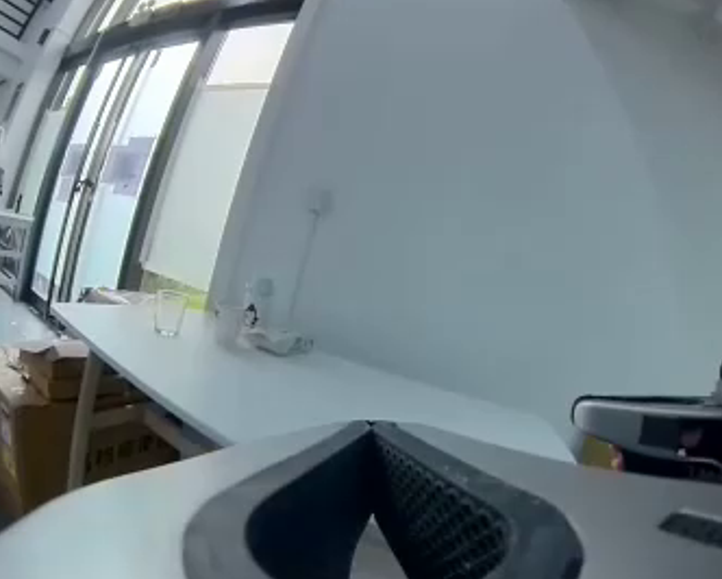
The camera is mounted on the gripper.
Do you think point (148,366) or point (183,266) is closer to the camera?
point (148,366)

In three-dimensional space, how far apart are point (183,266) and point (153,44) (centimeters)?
190.7

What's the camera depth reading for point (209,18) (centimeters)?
173.0

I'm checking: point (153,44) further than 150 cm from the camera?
yes

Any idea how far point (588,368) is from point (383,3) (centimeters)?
161.9

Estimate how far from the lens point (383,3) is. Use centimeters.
112.2

